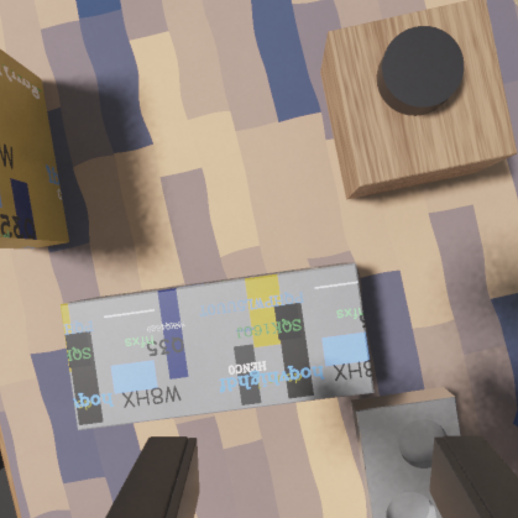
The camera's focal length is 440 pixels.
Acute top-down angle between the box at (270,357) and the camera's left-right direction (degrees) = 8 degrees
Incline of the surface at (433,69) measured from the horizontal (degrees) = 0 degrees
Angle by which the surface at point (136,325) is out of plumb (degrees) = 90 degrees
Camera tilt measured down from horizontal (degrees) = 86 degrees
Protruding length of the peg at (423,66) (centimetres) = 1.1 cm
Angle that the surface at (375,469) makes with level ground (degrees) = 0 degrees
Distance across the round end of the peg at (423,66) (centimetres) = 3.3 cm
